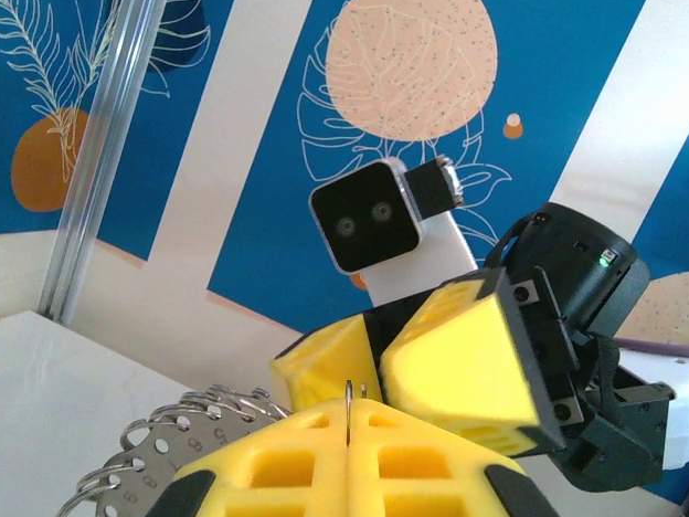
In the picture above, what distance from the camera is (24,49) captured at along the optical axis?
1.696 ft

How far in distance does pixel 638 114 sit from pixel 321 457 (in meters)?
0.672

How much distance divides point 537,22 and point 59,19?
0.618 m

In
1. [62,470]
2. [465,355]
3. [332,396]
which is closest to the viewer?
[465,355]

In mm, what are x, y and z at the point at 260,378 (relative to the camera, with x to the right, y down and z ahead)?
(-135, 192, 693)

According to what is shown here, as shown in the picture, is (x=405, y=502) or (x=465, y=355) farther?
(x=465, y=355)

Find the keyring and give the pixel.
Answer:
(348,391)

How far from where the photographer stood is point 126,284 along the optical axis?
0.711 meters

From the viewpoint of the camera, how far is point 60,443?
45.8 centimetres

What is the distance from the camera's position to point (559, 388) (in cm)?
16.4

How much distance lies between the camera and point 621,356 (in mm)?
286

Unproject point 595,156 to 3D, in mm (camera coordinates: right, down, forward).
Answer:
(338, -138, 582)

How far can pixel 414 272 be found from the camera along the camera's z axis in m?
0.192

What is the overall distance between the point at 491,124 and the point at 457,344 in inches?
22.08

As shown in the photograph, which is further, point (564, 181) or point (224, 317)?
point (224, 317)

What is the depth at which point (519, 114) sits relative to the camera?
0.591 metres

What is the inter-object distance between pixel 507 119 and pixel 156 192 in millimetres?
537

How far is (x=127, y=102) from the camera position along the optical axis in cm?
66.5
